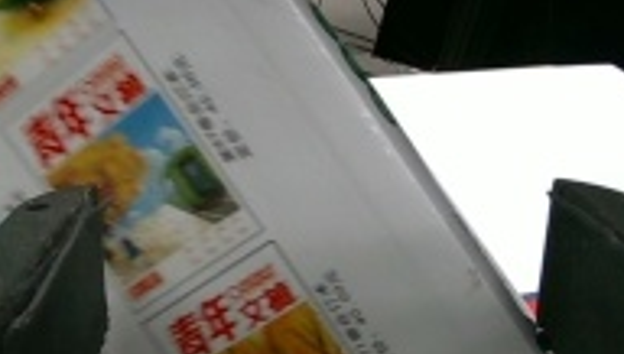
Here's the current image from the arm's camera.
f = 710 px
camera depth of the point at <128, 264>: 4 in
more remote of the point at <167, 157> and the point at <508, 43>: the point at <508, 43>
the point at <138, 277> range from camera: 4 in
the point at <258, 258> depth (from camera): 4 in
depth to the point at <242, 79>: 4 in
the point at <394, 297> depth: 4 in
